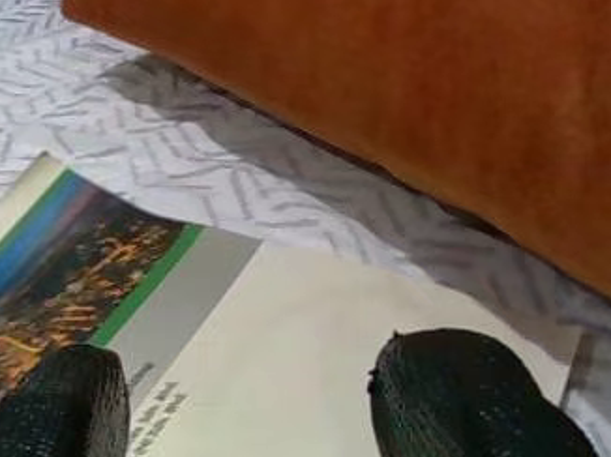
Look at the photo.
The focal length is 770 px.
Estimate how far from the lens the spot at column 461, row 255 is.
34.5 centimetres
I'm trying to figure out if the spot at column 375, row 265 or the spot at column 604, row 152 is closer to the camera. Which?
The spot at column 604, row 152
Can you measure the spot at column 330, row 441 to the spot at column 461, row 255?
11.1 centimetres
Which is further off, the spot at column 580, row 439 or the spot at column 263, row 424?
The spot at column 263, row 424
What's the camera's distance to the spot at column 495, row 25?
30.3 centimetres
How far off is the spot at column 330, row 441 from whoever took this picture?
27.6 centimetres
